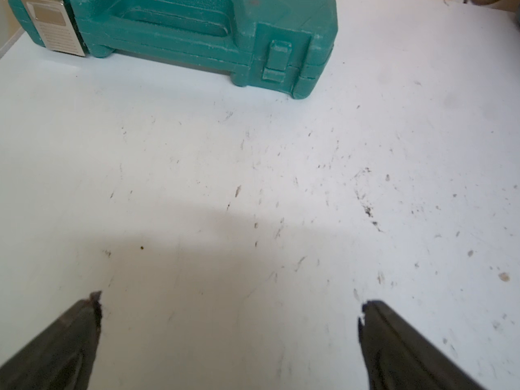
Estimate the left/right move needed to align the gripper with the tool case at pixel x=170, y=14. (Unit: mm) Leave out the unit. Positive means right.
-49
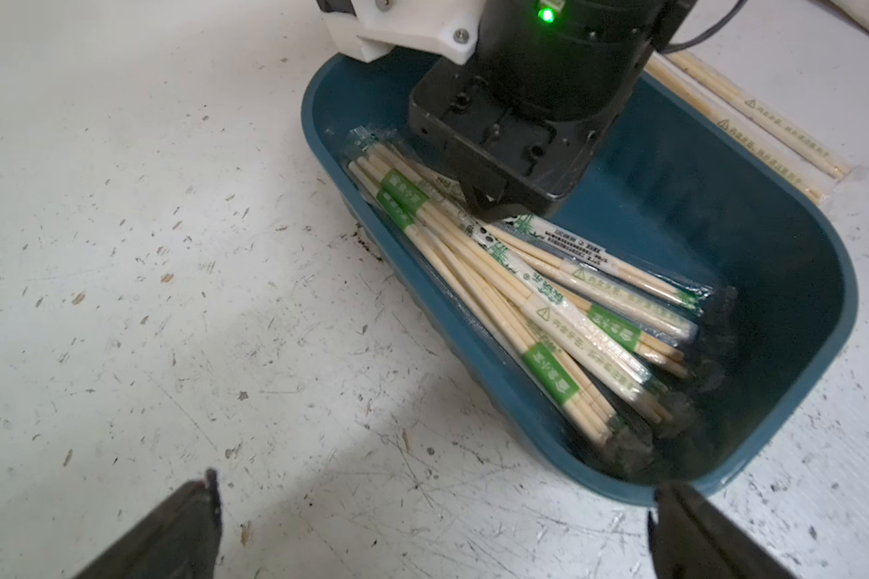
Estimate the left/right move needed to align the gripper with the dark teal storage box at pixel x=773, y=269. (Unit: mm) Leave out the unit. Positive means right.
165
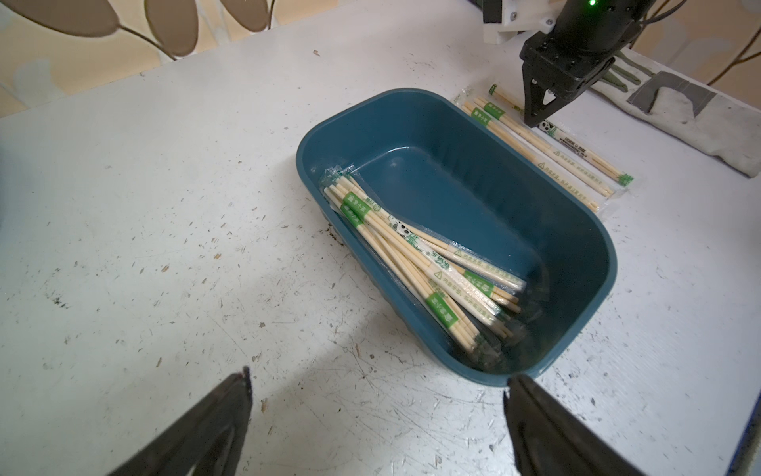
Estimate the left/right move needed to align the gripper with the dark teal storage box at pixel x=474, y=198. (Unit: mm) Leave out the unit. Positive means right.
103
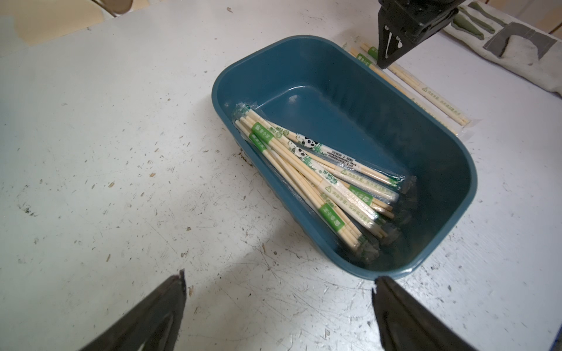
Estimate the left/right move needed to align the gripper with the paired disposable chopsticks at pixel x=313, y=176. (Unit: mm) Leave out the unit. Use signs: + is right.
37
